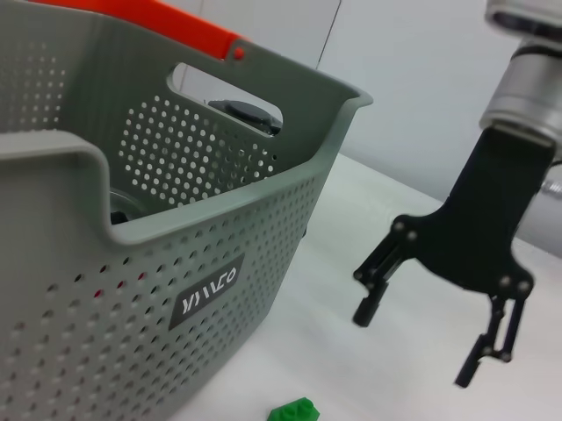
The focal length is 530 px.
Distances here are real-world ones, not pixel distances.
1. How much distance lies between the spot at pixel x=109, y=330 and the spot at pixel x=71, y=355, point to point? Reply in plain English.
The real-world distance between the spot at pixel x=109, y=330 and the spot at pixel x=71, y=355 is approximately 1.6 cm.
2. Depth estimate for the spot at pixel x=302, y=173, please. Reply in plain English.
The spot at pixel x=302, y=173 has a depth from the camera of 28.8 cm.
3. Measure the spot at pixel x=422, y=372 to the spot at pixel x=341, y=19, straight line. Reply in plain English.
The actual distance between the spot at pixel x=422, y=372 and the spot at pixel x=341, y=19 is close to 67.3 cm.
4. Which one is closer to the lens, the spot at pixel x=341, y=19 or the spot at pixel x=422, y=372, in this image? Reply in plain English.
Of the spot at pixel x=341, y=19 and the spot at pixel x=422, y=372, the camera is closer to the spot at pixel x=422, y=372.
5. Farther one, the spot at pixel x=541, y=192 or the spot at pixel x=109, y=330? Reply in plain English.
Given the spot at pixel x=541, y=192 and the spot at pixel x=109, y=330, the farther one from the lens is the spot at pixel x=541, y=192.
